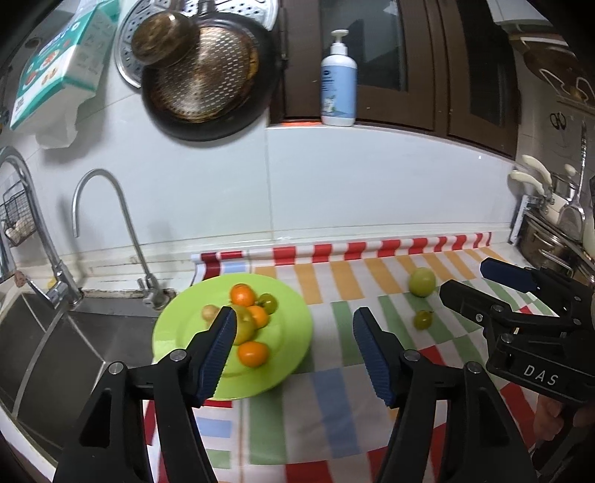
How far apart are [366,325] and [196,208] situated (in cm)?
37.0

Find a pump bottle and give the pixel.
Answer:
[338,86]

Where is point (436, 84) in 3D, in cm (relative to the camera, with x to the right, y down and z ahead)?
(31.8, -38.0, 33.5)

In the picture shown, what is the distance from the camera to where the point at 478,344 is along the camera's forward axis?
0.779ft

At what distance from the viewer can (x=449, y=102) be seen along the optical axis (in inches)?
14.05

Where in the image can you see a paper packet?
(56, 67)

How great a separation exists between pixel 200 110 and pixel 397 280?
0.425 metres

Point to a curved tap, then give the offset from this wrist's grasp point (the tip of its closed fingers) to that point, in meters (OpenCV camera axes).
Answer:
(129,221), offset (-0.248, -0.082, 0.145)

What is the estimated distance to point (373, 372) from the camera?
0.080 meters

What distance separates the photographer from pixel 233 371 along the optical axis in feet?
0.777

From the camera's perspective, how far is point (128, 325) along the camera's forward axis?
1.028ft

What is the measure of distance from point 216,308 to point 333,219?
260 mm

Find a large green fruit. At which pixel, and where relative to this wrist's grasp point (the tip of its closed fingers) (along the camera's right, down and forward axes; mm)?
(422,281), offset (207, 12, 198)

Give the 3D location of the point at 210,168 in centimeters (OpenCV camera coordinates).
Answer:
(-14.2, -14.1, 34.5)

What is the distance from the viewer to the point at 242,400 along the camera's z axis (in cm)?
20.8

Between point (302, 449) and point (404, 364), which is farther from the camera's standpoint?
point (302, 449)

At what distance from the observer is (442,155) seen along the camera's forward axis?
1.192 feet

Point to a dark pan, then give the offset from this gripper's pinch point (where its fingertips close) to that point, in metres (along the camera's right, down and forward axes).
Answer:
[208, 78], offset (-0.119, -0.275, 0.100)

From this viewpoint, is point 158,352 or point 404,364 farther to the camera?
point 158,352

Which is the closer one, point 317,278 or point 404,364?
point 404,364

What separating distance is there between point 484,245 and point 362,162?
1.431 feet

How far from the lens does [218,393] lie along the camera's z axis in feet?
0.659

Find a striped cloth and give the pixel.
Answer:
(335, 401)
